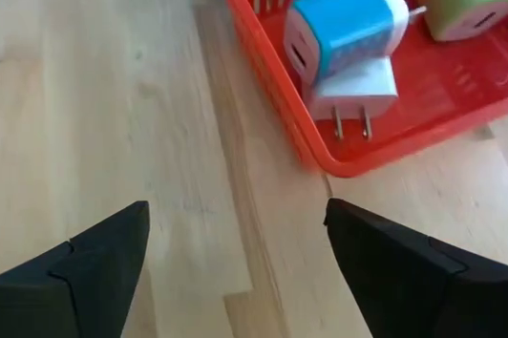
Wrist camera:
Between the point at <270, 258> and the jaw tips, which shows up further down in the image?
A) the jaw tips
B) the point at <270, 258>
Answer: B)
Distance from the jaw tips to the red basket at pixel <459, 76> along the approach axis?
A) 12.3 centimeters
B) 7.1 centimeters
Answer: B)
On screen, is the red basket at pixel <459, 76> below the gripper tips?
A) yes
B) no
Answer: B)
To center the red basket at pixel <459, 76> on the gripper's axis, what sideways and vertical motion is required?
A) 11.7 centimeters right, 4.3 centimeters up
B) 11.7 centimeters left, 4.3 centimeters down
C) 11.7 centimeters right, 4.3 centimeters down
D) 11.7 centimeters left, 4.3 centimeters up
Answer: A)
